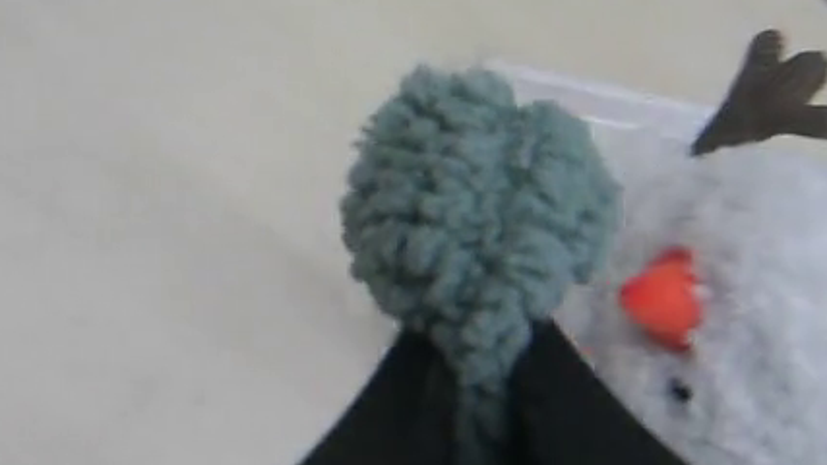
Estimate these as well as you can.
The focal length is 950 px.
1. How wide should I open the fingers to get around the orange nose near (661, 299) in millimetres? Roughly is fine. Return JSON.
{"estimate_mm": 22}
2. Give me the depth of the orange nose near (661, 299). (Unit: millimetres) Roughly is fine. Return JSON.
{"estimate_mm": 286}
